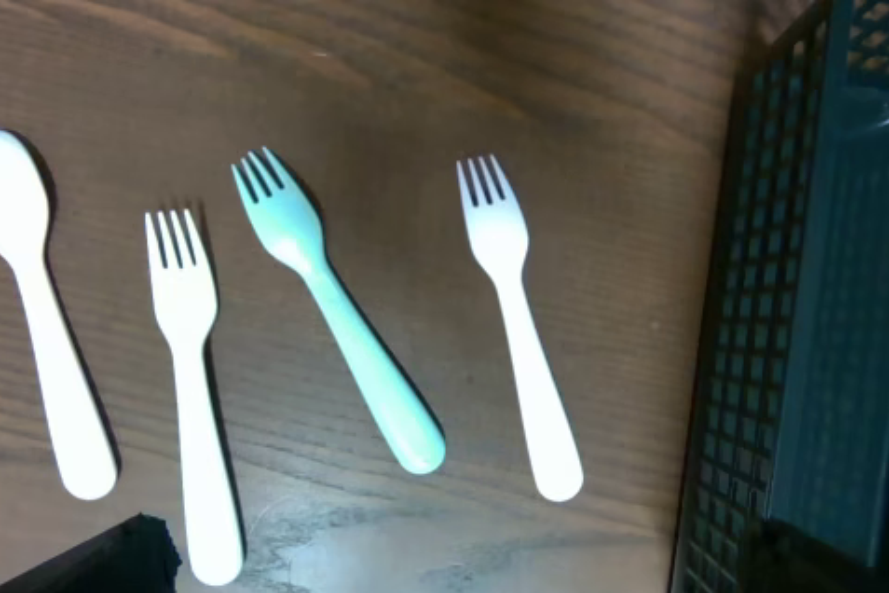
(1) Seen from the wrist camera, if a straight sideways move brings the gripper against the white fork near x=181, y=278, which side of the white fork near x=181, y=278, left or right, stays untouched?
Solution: Left.
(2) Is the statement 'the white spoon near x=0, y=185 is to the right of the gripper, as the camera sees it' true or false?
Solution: False.
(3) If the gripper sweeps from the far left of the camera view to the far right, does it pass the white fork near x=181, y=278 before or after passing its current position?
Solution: Before.
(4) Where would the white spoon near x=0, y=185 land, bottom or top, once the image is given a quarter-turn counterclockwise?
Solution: Bottom.
